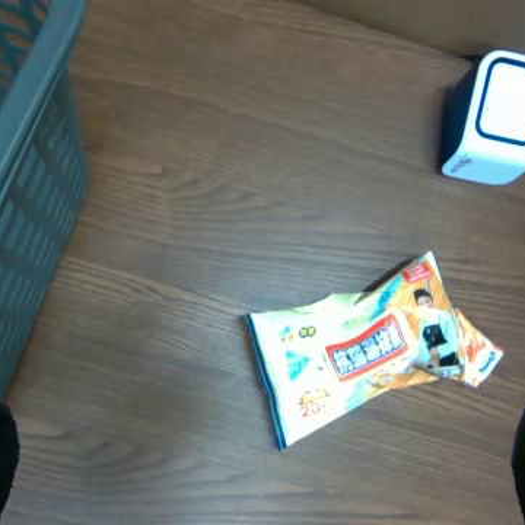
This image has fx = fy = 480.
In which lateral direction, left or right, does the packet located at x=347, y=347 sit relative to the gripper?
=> Right!
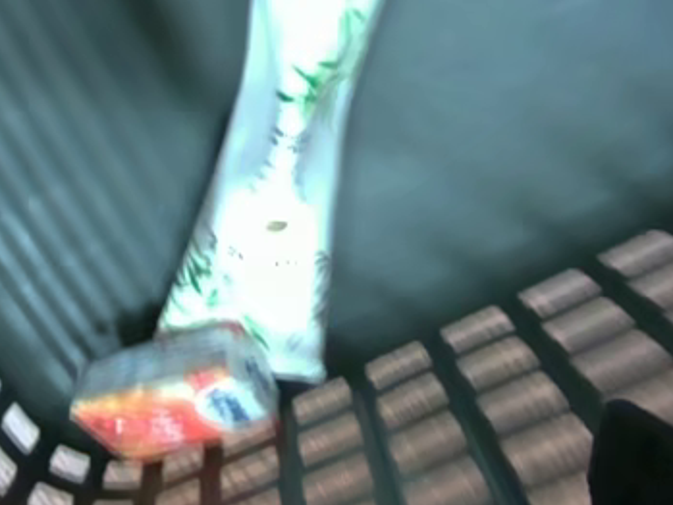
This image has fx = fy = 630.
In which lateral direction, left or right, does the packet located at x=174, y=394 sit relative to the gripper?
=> Left!
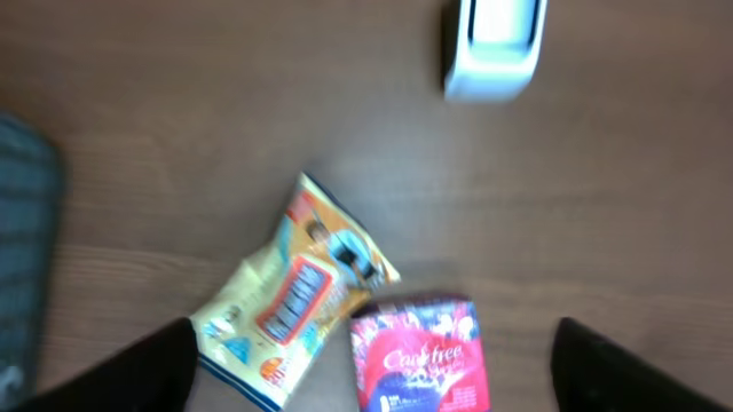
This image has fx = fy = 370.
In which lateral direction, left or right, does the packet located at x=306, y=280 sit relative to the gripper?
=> Left!
